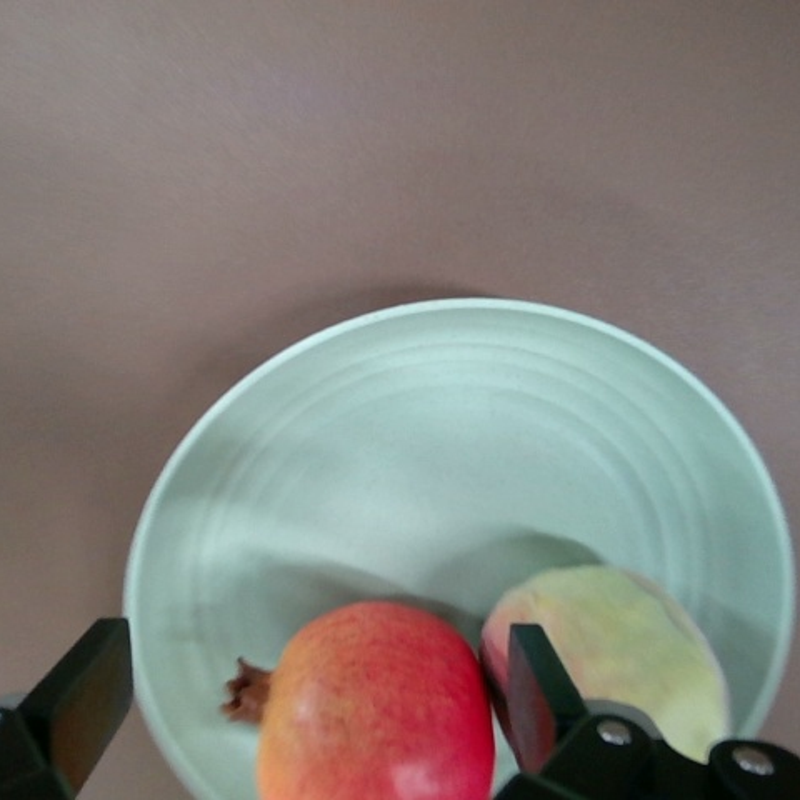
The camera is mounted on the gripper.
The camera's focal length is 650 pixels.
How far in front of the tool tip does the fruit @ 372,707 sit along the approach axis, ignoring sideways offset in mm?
7 mm
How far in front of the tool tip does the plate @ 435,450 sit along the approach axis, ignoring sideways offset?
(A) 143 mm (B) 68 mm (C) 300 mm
(B)
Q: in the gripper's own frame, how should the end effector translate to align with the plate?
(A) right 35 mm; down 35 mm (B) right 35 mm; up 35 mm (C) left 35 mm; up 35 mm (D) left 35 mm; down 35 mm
(B)
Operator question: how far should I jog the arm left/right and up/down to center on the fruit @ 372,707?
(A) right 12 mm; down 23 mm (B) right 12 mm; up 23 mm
(A)
